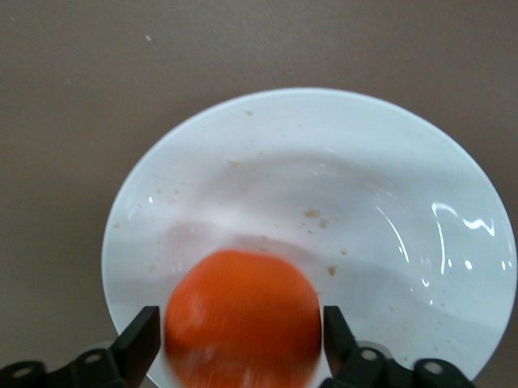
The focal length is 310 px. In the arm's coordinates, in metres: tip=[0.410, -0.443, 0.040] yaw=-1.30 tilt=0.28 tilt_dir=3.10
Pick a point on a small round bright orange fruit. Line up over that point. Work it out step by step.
Small round bright orange fruit: pixel (244, 311)
Spot straight below the gripper: (251, 267)
Gap right in the image ≈ 0.006 m (measured in the arm's xy plane; from this camera angle, the point appears left of the landing spot)
Gap up in the image ≈ 0.024 m (measured in the arm's xy plane; from this camera angle, the point appears below the landing spot)
Image right, in the arm's axes = (cos(yaw), sin(yaw)) = (cos(-1.30), sin(-1.30)) = (0.267, -0.964)
Image up, in the arm's axes = (-sin(yaw), cos(yaw)) = (0.964, 0.267)
Move = gap right * image right + gap up * image up = 0.006 * (0.267, -0.964) + 0.024 * (0.964, 0.267) = (0.025, 0.001) m
Target = tip + move = (0.410, -0.443) + (0.025, 0.001) = (0.435, -0.442) m
Length of the move = sqrt(0.025^2 + 0.001^2) = 0.025 m
Lined up to begin with (within 0.02 m)? 0.025 >= 0.02, so no
